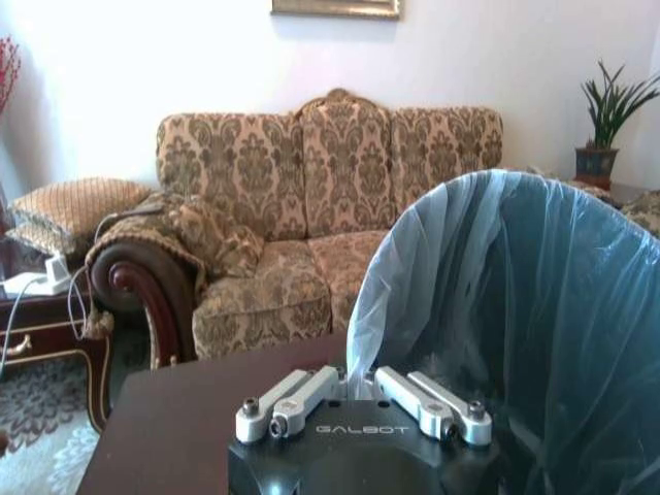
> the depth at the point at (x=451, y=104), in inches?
96.2 inches
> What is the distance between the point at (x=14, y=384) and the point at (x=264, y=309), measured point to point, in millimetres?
1410 millimetres
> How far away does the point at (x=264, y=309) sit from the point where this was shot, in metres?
1.347 metres
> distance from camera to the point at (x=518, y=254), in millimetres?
249 millimetres
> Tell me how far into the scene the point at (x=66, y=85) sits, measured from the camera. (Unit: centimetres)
184.8 centimetres
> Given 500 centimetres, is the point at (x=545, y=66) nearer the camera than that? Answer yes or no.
Yes
